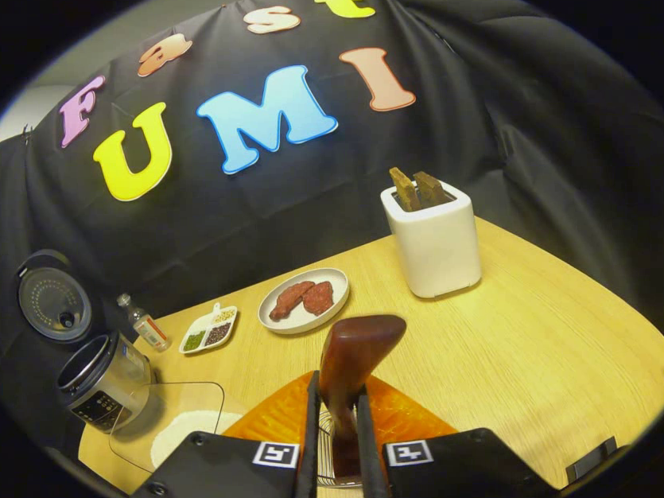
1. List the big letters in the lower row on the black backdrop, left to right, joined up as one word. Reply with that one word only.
UMI
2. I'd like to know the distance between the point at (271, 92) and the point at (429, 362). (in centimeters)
approximately 84.6 centimetres
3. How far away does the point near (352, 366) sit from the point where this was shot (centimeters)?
approximately 9.1 centimetres
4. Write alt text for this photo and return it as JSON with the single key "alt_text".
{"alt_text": "Wide-angle view of a gripper above a wooden table with food and kitchen appliances, in front of a black backdrop with colourful letters"}
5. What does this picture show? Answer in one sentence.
A gripper holds a dark brown object over a light wooden table set with a plate of meat, a white toaster with bread in it, a small divided dish, a bottle and an open cooker, in front of a black cloth with colourful letters.
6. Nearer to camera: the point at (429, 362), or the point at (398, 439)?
the point at (398, 439)
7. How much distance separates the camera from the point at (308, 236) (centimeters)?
approximately 78.9 centimetres
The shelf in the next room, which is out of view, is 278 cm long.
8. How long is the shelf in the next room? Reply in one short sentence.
The shelf is 278 cm long.
